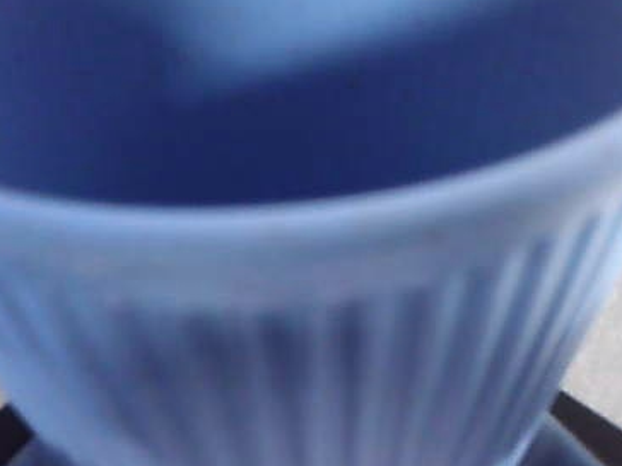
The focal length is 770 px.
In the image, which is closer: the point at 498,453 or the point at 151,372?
the point at 151,372

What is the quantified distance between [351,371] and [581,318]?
0.027m

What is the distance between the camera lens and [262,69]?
0.125 meters

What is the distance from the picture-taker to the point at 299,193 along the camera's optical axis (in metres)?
0.138

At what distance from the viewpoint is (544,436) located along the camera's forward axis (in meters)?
0.095

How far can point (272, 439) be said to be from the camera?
0.229ft

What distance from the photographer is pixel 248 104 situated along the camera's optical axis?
0.128 metres

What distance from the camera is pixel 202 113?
126 mm

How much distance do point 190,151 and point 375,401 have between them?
7.2 centimetres

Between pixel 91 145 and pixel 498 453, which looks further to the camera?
pixel 91 145

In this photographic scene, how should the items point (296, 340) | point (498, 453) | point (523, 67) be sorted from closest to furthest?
point (296, 340)
point (498, 453)
point (523, 67)

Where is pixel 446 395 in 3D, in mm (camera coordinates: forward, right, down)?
(70, 12, 15)

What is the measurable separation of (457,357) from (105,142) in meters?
0.073

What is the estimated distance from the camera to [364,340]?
61 millimetres

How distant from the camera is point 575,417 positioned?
0.095 meters

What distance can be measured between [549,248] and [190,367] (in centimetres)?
3.0

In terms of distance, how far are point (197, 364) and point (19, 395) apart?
1.00 inches

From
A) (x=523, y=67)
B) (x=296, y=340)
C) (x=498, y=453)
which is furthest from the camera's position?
(x=523, y=67)

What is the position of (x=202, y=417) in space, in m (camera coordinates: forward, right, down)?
(0.067, -0.009, 0.016)

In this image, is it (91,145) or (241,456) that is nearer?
(241,456)

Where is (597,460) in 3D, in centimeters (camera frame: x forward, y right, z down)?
(8.3, 3.0, 2.4)

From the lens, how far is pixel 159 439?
0.071m

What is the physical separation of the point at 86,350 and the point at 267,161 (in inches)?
2.98
